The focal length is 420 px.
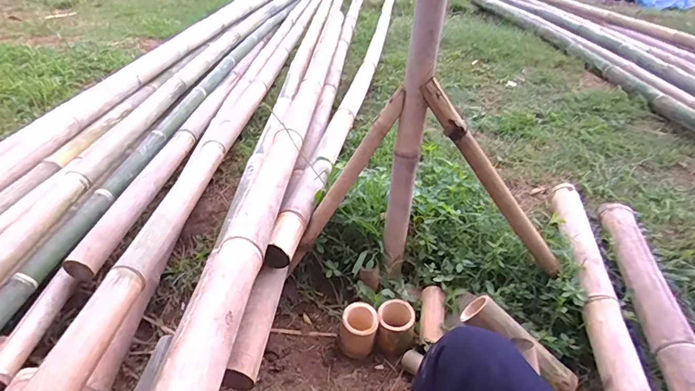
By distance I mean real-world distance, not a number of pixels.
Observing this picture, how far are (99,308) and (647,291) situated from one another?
1091mm

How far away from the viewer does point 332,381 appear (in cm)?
87.6

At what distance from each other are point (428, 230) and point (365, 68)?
116.2cm

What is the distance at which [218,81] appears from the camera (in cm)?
173.6

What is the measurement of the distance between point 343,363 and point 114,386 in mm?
463

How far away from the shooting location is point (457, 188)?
1159 millimetres

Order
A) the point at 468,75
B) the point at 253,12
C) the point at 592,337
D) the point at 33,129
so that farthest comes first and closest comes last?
the point at 253,12
the point at 468,75
the point at 33,129
the point at 592,337

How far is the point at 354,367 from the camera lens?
90.5cm

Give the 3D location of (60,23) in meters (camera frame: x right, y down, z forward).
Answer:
(-1.568, -0.938, 2.285)

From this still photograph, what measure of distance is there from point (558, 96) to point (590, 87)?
17.0cm

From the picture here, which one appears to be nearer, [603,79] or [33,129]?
[33,129]

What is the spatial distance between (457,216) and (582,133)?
0.815 meters

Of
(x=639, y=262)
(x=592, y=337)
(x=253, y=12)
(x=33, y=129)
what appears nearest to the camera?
(x=592, y=337)

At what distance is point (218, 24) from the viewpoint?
2.210 meters

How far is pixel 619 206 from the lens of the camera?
114.2 cm

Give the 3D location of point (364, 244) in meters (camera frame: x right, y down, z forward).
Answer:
(0.043, 0.127, 1.076)

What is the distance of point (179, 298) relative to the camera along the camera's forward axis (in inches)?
40.27

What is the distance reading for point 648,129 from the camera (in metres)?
1.568

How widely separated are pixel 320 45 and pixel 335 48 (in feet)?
0.324

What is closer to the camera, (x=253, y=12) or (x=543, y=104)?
(x=543, y=104)

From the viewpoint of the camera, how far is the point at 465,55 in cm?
227.4

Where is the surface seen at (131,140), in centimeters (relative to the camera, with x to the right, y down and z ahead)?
(-66.8, -17.1, 129.0)

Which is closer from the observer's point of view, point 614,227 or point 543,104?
point 614,227
